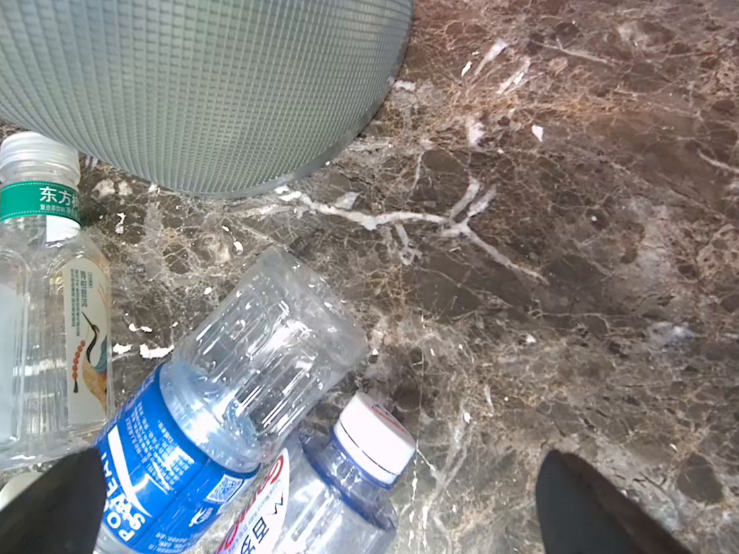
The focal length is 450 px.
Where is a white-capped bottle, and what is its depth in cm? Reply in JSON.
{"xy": [306, 544], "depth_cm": 16.8}
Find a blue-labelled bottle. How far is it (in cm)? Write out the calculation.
Position in the image: (208, 420)
Edge pixels: (144, 381), (253, 478)
Size in the image = sqrt((253 - 144)^2 + (478 - 381)^2) = 146 px
Real size: about 6.0 cm
Depth = focal length * real size / size in the image = 450 * 6.0 / 146 = 18.5 cm
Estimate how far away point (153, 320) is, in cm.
26.2
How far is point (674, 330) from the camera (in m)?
0.200
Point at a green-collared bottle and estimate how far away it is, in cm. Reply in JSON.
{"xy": [33, 342], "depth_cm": 21.2}
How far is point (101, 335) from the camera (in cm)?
24.5
